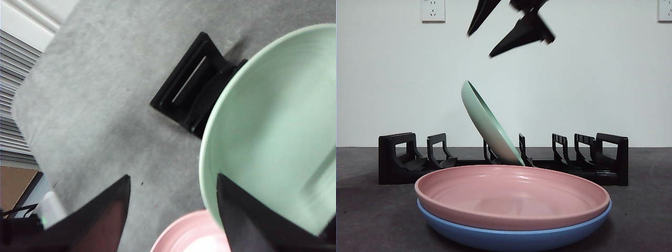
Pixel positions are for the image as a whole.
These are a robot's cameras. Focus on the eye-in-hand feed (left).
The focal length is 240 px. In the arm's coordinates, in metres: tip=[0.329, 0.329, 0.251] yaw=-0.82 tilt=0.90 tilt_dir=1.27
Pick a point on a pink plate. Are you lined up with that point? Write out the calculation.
Pink plate: at (189, 236)
Going straight down, the gripper lands at: (261, 204)
Gap right in the picture ≈ -0.089 m
Gap up in the picture ≈ -0.038 m
Picture right, in the arm's axes = (cos(yaw), sin(yaw)) = (cos(-0.82), sin(-0.82)) = (0.682, -0.731)
Picture up, in the arm's axes = (-sin(yaw), cos(yaw)) = (0.731, 0.682)
Move = gap right × picture right + gap up × picture up = -0.089 × (0.682, -0.731) + (-0.038) × (0.731, 0.682) = (-0.088, 0.039) m
Goal = tip + move = (0.329, 0.329) + (-0.088, 0.039) = (0.241, 0.368) m
Length of the move = √((-0.088)² + 0.039²) = 0.096 m
Lined up (within 0.02 m)? 0.096 ≥ 0.02, so no
